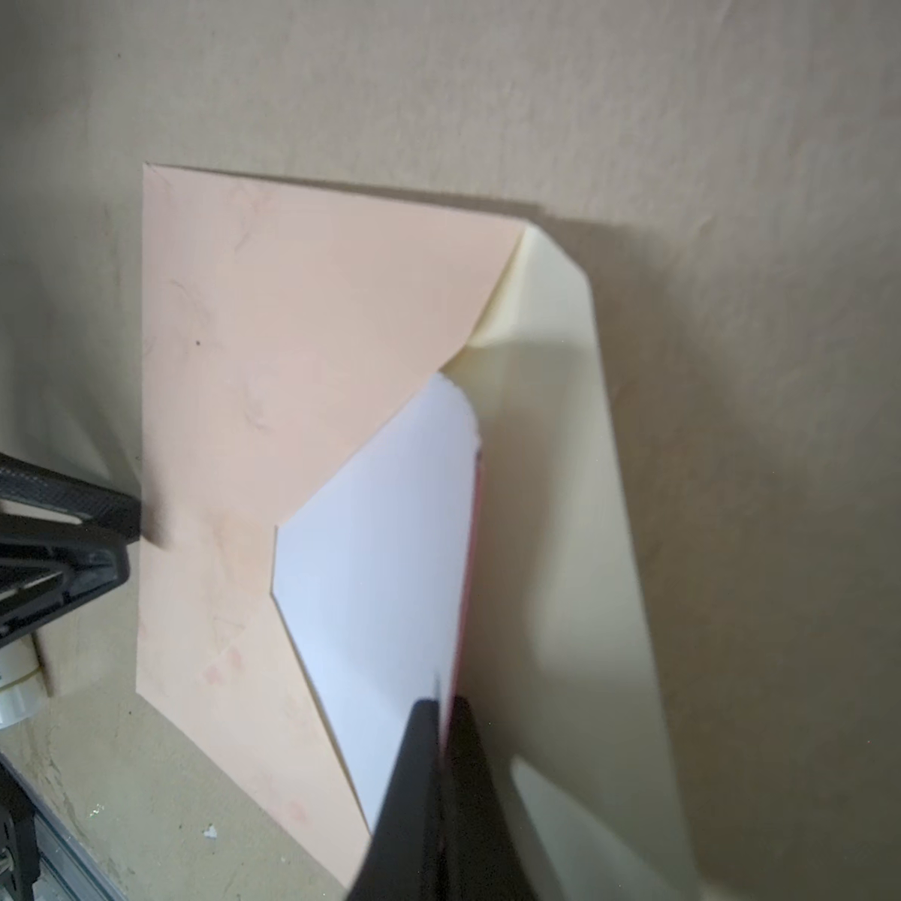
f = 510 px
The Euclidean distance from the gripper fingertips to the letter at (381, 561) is 1.2 in.
